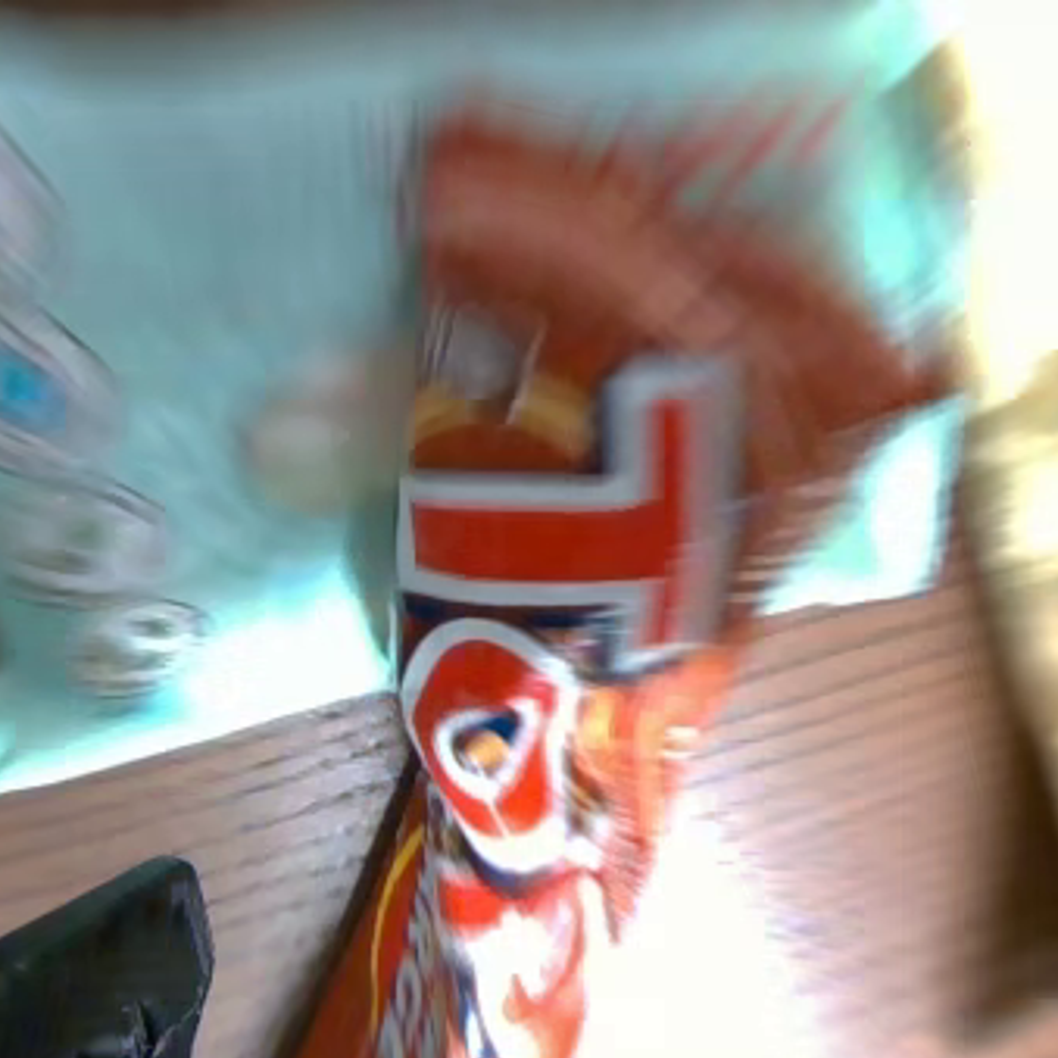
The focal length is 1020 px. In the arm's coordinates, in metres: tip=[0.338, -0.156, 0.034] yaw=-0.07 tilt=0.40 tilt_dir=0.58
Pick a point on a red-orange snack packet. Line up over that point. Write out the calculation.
Red-orange snack packet: at (525, 750)
Going straight down, the gripper lands at: (605, 821)
Error right in the picture ≈ -0.009 m
Error up in the picture ≈ 0.010 m
Picture right, in the arm's axes = (cos(yaw), sin(yaw)) = (cos(-0.07), sin(-0.07)) = (0.998, -0.070)
Picture up, in the arm's axes = (-sin(yaw), cos(yaw)) = (0.070, 0.998)
Move = error right * picture right + error up * picture up = -0.009 * (0.998, -0.070) + 0.010 * (0.070, 0.998) = (-0.008, 0.011) m
Goal = tip + move = (0.338, -0.156) + (-0.008, 0.011) = (0.330, -0.145) m
Distance to move = sqrt((-0.008)^2 + 0.011^2) = 0.014 m
Lined up before the move (within 0.02 m)? 0.014 < 0.02, so yes
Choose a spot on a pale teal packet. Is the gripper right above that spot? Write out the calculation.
Pale teal packet: at (10, 407)
Going straight down, the gripper lands at: (605, 821)
Error right in the picture ≈ -0.059 m
Error up in the picture ≈ 0.045 m
Picture right, in the arm's axes = (cos(yaw), sin(yaw)) = (cos(-0.07), sin(-0.07)) = (0.998, -0.070)
Picture up, in the arm's axes = (-sin(yaw), cos(yaw)) = (0.070, 0.998)
Move = error right * picture right + error up * picture up = -0.059 * (0.998, -0.070) + 0.045 * (0.070, 0.998) = (-0.056, 0.049) m
Goal = tip + move = (0.338, -0.156) + (-0.056, 0.049) = (0.282, -0.107) m
Distance to move = sqrt((-0.056)^2 + 0.049^2) = 0.074 m
Lined up (within 0.02 m)? 0.074 >= 0.02, so no
